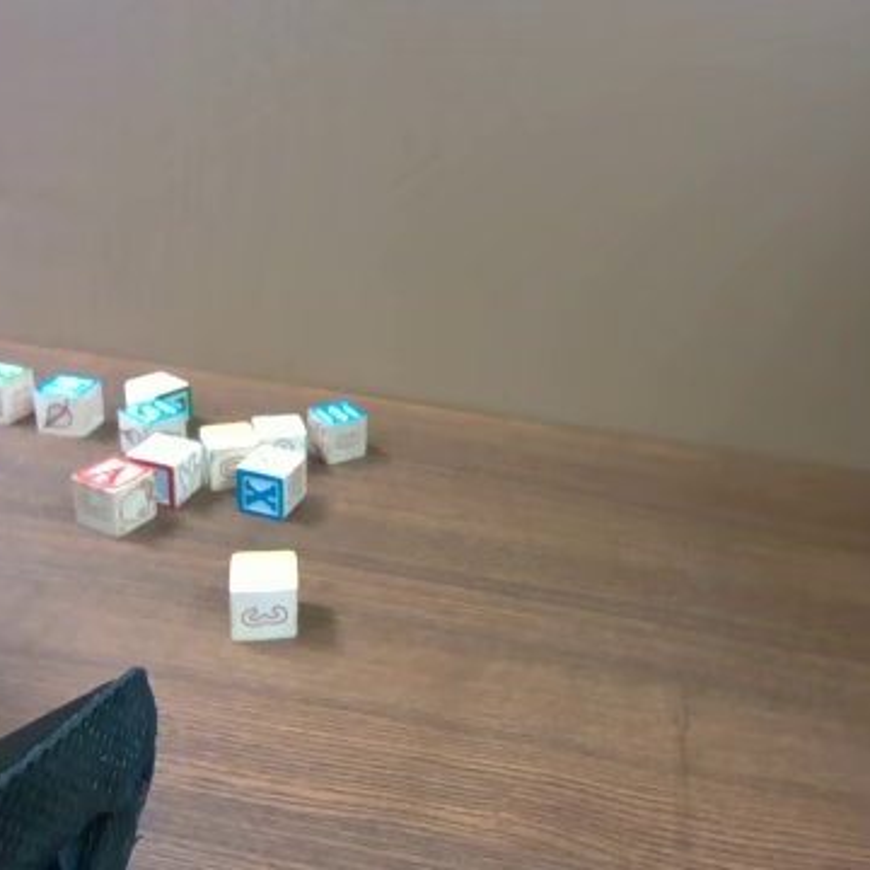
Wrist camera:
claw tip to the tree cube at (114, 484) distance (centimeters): 39.4
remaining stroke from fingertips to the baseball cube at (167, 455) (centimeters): 33.1
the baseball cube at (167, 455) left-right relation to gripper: left
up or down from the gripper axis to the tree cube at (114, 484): down
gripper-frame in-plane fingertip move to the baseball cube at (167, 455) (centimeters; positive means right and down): (-21.4, 12.8)
